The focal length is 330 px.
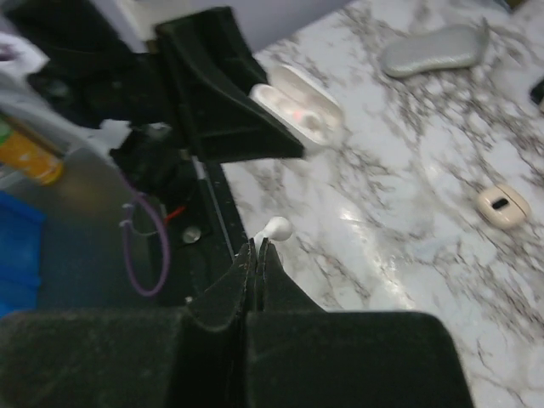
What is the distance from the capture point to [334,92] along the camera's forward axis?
577mm

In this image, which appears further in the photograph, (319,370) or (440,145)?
(440,145)

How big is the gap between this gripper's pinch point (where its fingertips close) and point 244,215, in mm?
370

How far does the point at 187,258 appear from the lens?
50.8 centimetres

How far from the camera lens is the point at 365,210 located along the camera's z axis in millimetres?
461

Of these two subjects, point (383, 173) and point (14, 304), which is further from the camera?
point (14, 304)

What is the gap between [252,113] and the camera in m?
0.233

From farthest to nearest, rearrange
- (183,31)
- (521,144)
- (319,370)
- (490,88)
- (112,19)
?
1. (112,19)
2. (490,88)
3. (521,144)
4. (183,31)
5. (319,370)

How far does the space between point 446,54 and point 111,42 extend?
0.490 metres

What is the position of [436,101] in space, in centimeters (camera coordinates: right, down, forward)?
(24.8, -16.0, 50.7)

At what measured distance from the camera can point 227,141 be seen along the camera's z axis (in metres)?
0.257

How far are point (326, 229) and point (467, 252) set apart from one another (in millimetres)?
175

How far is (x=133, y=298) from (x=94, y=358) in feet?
1.732

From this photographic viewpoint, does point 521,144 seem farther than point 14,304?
No

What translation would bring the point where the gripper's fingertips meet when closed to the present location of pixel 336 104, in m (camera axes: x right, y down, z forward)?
(0.050, -0.092, 0.088)

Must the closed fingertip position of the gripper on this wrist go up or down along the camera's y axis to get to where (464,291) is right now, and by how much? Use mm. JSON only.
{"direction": "down", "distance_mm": 79}

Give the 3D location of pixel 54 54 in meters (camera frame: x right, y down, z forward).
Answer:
(-0.164, -0.113, 0.247)

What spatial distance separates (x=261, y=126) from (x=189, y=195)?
338 millimetres

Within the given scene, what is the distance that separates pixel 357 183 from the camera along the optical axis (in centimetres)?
48.3

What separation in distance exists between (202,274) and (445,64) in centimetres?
49.4

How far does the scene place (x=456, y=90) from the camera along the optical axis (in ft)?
1.657

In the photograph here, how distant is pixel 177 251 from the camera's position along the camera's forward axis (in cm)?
52.0

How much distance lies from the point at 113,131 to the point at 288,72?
0.988ft

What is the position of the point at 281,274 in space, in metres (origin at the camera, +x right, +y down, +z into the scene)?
(0.002, 0.022, 0.105)

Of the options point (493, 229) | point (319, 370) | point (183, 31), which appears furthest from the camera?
point (493, 229)

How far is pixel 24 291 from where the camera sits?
1.781 feet

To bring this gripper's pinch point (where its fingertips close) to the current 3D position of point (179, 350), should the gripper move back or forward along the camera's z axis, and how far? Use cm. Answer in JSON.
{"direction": "back", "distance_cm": 11.0}
